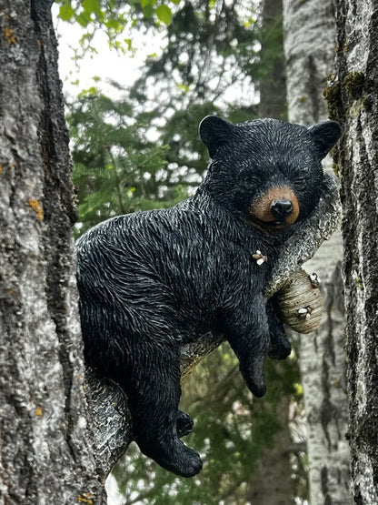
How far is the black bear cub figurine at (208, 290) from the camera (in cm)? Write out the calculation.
Opposite edges: (262, 118), (178, 476)
True span ≈ 27.4 cm
Apparent span = √((262 - 178)² + (476 - 118)²) = 368 px
Focal length ≈ 540 px
Distance from the camera = focal length · true span / apparent span = 540 · 27.4 / 368 = 40.2 cm
